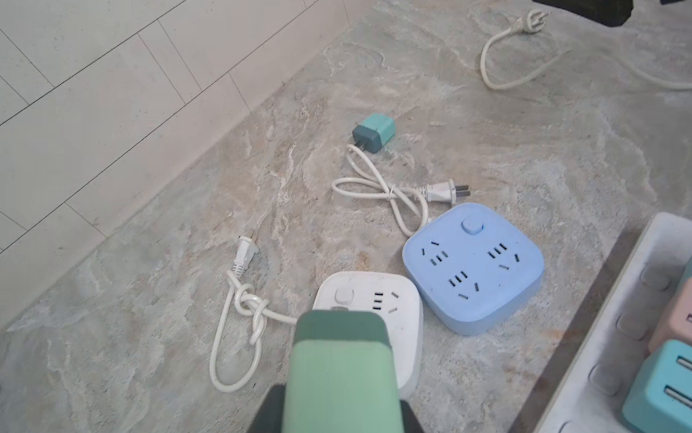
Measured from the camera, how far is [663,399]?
0.185 metres

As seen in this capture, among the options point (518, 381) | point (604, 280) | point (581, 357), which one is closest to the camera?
point (581, 357)

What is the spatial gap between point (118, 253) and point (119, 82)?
0.802 feet

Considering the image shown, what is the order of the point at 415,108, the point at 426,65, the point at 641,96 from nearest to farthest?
1. the point at 641,96
2. the point at 415,108
3. the point at 426,65

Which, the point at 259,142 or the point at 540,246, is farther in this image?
the point at 259,142

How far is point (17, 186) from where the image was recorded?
0.468 m

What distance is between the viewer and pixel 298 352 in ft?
0.256

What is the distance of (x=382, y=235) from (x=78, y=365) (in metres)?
0.387

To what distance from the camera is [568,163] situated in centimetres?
37.7

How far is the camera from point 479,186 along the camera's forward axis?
0.393 metres

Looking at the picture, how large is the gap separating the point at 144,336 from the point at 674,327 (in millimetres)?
471

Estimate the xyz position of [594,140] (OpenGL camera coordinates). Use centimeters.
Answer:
(26.8, 7.7, -38.6)

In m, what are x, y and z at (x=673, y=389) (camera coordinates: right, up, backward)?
(0.166, -0.081, -0.187)

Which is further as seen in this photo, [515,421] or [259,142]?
[259,142]

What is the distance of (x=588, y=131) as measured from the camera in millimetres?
394

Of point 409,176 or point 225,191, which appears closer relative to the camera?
point 409,176

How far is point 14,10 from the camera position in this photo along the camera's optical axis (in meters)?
0.405

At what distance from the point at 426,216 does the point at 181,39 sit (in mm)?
486

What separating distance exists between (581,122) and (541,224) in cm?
14.5

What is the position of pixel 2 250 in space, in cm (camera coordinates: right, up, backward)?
(-49.8, -4.4, -48.0)

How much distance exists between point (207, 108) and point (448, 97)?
1.380ft

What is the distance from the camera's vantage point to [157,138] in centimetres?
57.8

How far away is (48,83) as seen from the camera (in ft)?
1.483
